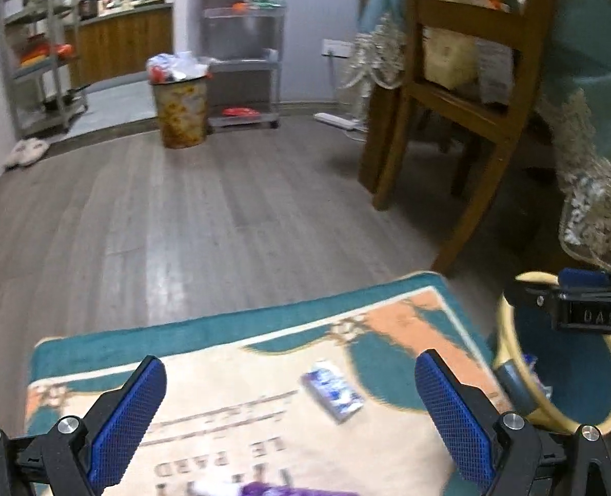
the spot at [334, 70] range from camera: 1.5 metres.
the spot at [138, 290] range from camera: 0.6 metres.
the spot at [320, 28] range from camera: 1.3 metres.
